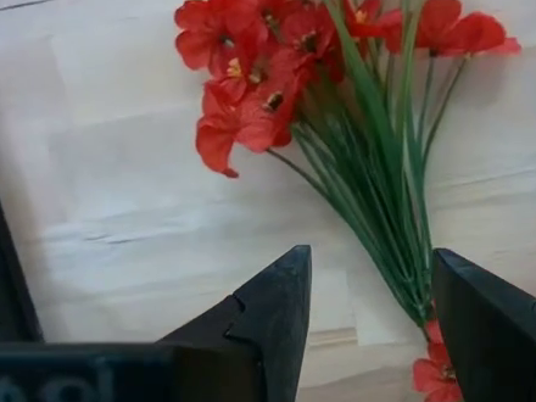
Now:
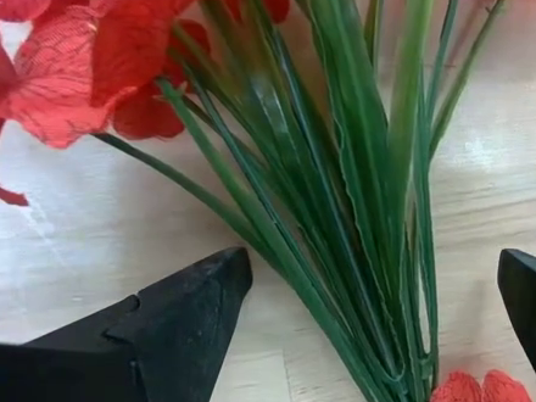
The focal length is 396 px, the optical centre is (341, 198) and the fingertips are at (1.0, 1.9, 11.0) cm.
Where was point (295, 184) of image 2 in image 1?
[352, 170]
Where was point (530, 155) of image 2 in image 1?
[494, 150]
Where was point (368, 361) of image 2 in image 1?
[393, 270]
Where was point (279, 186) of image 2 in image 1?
[344, 172]
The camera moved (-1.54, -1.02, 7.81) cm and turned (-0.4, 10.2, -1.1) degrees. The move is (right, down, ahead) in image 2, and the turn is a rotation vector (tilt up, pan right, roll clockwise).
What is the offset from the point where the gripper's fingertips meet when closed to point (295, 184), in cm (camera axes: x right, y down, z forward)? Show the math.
Same point in image 1: (352, 170)
Lens distortion: small
Corrected for the turn = (352, 170) rotated by (0.4, -10.2, 1.1) degrees = (282, 166)
Disparity in y = 166 - 184 = -18 px
Pixels from centre = 166 - 198 = -32 px
Depth = (focal length * move down - pixels from centre * move ahead) / disparity = (396 * (-1.02) - (-32) * 7.81) / (-18) = (-403.92 - (-249.92)) / (-18) = -154 / (-18) = 8.6 cm
Right of the camera = (x - centre x) * depth / focal length = (295 - 341) * 8.6 / 396 = -1.0 cm
Down from the camera = (y - centre y) * depth / focal length = (184 - 198) * 8.6 / 396 = -0.3 cm
Offset = (right, down, depth) - fingertips = (-1.0, -0.3, 8.6) - (1.0, 1.9, 11.0) = (-2.0, -2.2, -2.4) cm
Between the fingers? no
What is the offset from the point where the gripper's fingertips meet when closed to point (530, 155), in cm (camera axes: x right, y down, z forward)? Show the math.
Same point in image 1: (494, 150)
Lens distortion: small
Corrected for the turn = (494, 150) rotated by (0.4, -10.2, 1.1) degrees = (418, 152)
Disparity in x = 418 - 530 = -112 px
Pixels from centre = 418 - 341 = 77 px
Depth = (focal length * move right - pixels from centre * move ahead) / disparity = (396 * (-1.54) - 77 * 7.81) / (-112) = (-609.84 - 601.37) / (-112) = -1211.21 / (-112) = 10.8 cm
Right of the camera = (x - centre x) * depth / focal length = (530 - 341) * 10.8 / 396 = 5.2 cm
Down from the camera = (y - centre y) * depth / focal length = (155 - 198) * 10.8 / 396 = -1.2 cm
Offset = (right, down, depth) - fingertips = (5.2, -1.2, 10.8) - (1.0, 1.9, 11.0) = (4.2, -3.1, -0.2) cm
Between the fingers? no
